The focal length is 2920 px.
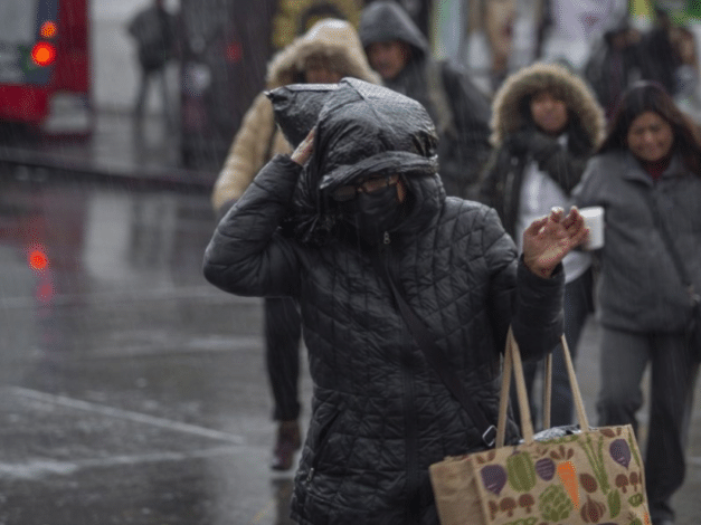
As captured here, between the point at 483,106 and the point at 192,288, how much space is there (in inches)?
314

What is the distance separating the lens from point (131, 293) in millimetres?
21145

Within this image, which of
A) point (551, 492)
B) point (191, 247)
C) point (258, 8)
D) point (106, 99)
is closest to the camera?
point (551, 492)

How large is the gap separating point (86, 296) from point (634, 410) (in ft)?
33.1

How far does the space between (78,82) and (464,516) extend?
32.1 meters

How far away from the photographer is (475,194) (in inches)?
514

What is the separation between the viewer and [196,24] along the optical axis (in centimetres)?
3549

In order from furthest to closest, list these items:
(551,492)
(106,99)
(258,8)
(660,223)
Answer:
(106,99) > (258,8) > (660,223) > (551,492)

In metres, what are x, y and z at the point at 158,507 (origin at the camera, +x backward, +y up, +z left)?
(-11.49, -0.96, 0.76)

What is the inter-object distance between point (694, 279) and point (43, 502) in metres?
2.73

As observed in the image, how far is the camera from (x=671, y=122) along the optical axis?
11041 millimetres

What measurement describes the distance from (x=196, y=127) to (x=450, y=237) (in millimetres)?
29714

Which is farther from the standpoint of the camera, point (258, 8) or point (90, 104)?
point (90, 104)

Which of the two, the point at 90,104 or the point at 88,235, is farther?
the point at 90,104

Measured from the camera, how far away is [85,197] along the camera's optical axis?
108 feet

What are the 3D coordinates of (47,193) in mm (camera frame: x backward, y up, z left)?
(-33073, 777, 3426)

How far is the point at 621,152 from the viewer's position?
37.2ft

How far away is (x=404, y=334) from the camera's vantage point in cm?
686

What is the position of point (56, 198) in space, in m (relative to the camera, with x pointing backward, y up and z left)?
(-32.29, 0.71, 3.25)

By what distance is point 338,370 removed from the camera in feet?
23.0

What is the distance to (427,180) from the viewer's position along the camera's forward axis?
6.73 m

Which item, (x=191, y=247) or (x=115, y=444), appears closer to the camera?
(x=115, y=444)

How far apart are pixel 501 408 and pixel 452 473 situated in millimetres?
449
